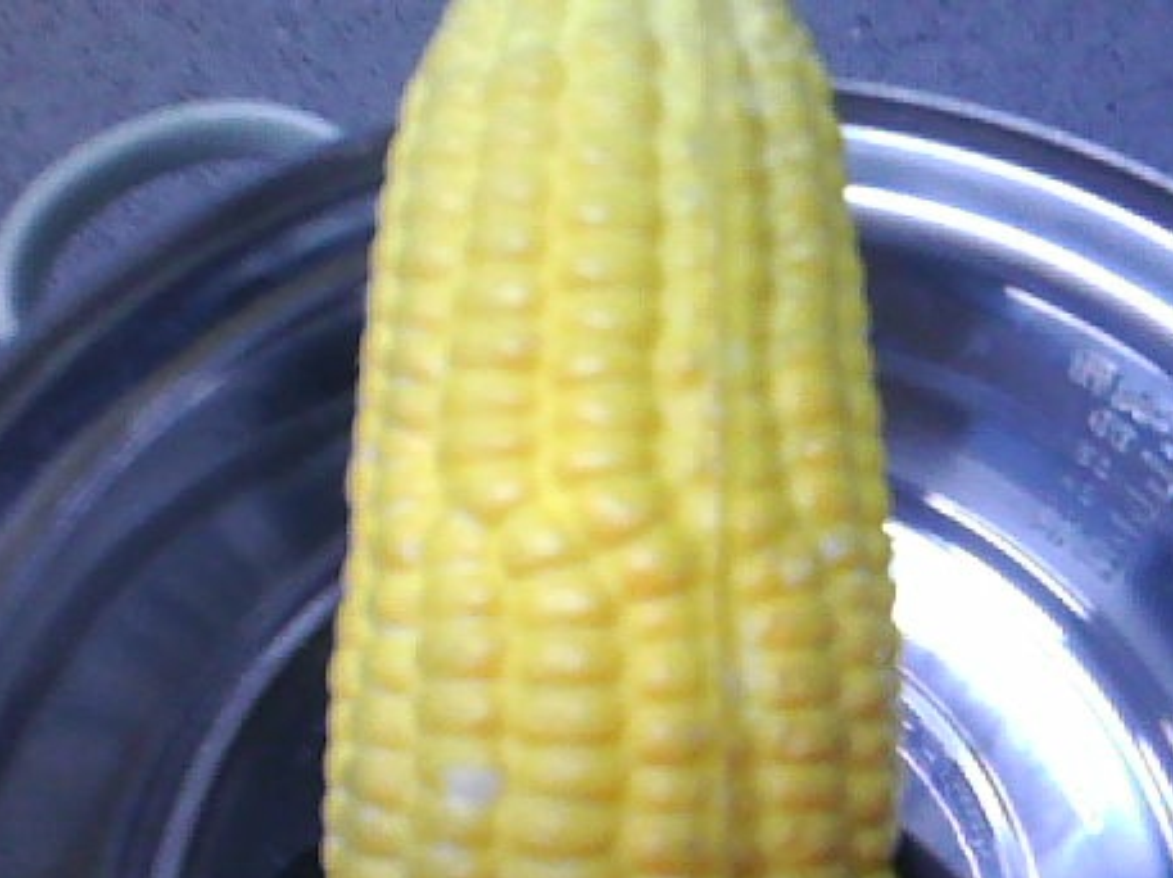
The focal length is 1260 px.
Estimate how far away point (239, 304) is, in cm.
19.7
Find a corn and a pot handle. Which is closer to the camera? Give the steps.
Corn: pixel (609, 835), depth ≈ 8.3 cm
Pot handle: pixel (211, 129), depth ≈ 22.2 cm
Comparison: 8.3 < 22.2
Closer to the camera: corn
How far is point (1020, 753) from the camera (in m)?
0.24
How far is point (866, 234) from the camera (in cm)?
21.1
